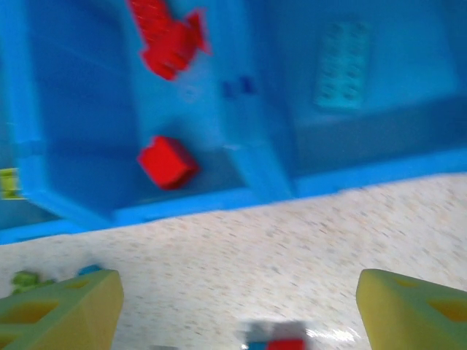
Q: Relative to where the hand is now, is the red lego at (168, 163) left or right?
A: left
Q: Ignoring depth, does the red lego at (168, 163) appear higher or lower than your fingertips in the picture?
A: higher
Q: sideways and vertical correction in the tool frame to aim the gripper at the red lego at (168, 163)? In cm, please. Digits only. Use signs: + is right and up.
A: -6.0, -2.7
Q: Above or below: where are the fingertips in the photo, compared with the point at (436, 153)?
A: below
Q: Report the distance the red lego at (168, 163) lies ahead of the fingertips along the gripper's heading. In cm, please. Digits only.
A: 16.1
